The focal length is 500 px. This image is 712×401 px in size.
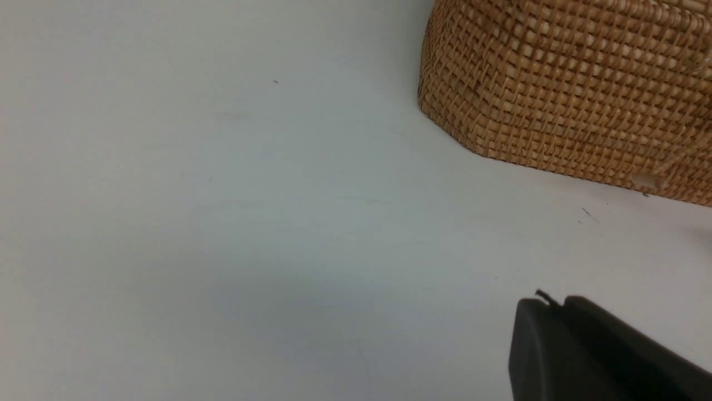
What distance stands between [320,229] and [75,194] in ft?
0.399

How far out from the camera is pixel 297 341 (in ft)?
0.721

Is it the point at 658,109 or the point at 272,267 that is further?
the point at 658,109

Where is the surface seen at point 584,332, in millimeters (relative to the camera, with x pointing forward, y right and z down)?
(98, 44, 24)

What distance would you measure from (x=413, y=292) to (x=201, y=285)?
10.2 centimetres

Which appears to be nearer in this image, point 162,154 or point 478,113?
point 162,154

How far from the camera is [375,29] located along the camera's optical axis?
1.421 ft

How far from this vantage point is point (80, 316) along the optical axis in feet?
0.682

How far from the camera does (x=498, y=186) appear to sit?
0.323 metres

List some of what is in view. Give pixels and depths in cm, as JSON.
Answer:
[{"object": "basket", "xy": [557, 83], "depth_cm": 29.7}]

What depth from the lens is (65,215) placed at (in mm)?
240

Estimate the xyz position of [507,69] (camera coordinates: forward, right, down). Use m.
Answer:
(0.297, 0.087, -0.081)

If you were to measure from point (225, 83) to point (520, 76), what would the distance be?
0.189 m

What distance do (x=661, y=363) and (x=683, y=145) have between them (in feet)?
0.942

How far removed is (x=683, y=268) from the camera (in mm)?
306

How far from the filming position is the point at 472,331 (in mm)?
242

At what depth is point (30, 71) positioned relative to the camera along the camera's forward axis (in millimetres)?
305

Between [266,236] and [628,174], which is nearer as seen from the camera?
[266,236]
